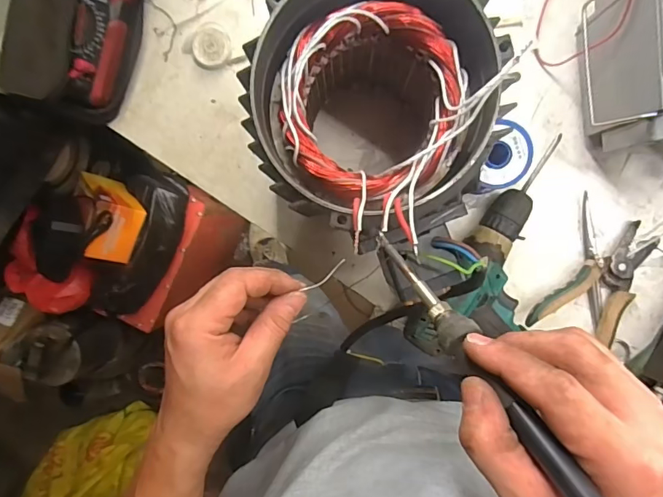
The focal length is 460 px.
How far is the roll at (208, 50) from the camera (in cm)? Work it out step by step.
Edge pixels: (211, 24), (211, 70)
True size ≈ 5.0 cm
Size in pixels = 70 - 24 = 46 px
Depth = focal length × true size / size in pixels = 460 × 5.0 / 46 = 50.0 cm
